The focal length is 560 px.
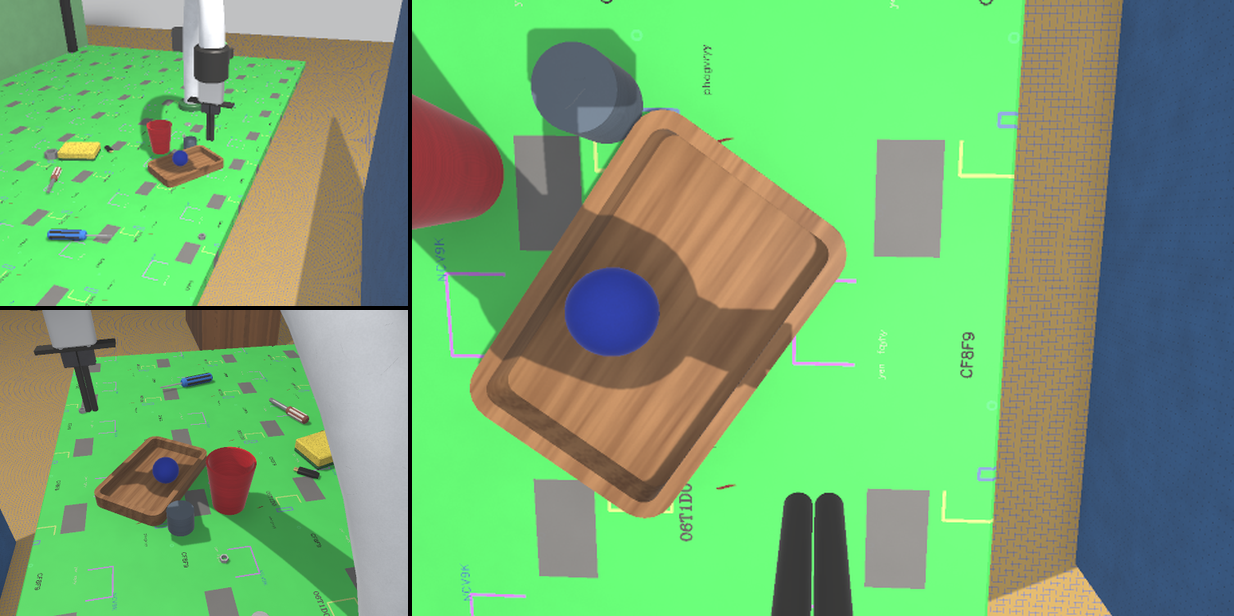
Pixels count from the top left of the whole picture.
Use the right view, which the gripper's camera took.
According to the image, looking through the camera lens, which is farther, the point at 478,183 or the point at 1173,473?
the point at 1173,473

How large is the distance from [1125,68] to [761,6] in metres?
0.802

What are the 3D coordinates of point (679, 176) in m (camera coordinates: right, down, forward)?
(-0.067, -0.061, 0.262)

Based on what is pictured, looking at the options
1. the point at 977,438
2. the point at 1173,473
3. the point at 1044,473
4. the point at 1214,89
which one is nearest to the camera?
the point at 977,438

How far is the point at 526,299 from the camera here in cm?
25.5

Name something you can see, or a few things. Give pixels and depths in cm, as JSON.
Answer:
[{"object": "cylinder", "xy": [586, 93], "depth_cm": 23.1}, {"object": "ball", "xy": [611, 312], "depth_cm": 23.3}, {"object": "tray", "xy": [701, 337], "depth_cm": 27.3}]

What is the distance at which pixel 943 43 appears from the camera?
254mm

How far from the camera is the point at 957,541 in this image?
11.28 inches

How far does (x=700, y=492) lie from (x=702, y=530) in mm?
20

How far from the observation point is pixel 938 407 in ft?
0.909

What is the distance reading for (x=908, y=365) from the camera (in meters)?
0.275

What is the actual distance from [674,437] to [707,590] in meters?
0.086

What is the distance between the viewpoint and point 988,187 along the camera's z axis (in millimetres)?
262

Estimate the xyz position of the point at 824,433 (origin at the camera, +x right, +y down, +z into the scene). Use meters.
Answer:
(0.000, 0.062, 0.281)

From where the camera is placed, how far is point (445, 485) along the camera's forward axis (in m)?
0.291

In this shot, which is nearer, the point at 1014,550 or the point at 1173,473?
the point at 1173,473

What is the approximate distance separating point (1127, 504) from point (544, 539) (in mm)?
806

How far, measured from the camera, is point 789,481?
285 mm
